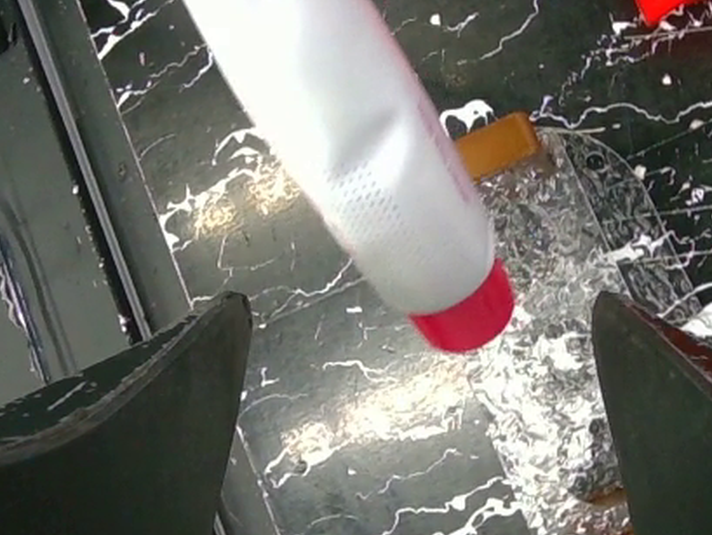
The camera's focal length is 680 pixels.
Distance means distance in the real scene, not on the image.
What's the length of the vector from point (436,25) to point (46,338)? Reply in plain English.
=> Best guess: 298mm.
What's the camera depth reading for point (535,389)? Reply in plain English.
=> 280mm.
How much distance lies between point (411,260) and point (345,51), point to point? Reply in plain English.
=> Looks like 45mm.
